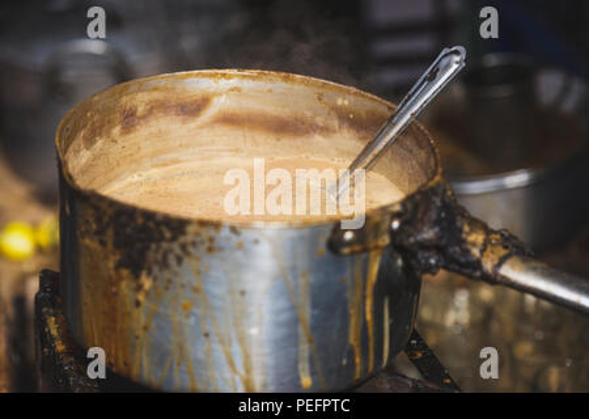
Looking at this picture, how long is the stainless steel pot rim seen at (244, 225)? Use millimetres. A rough figure will do.
197 mm

